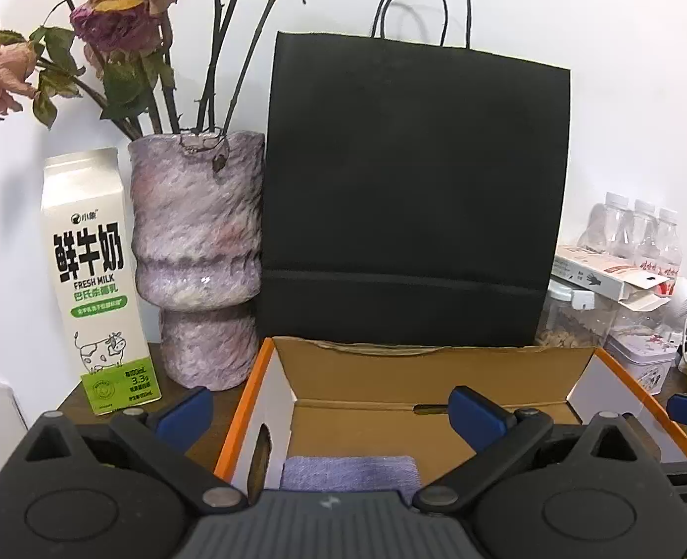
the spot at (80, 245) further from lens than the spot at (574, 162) no
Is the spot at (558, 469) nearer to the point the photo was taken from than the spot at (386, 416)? yes
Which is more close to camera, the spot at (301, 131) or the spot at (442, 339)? It looks like the spot at (301, 131) is nearer.
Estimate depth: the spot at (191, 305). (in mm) Around 290 mm.
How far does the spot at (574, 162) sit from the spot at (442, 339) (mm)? Roughly 293 mm in a straight line.
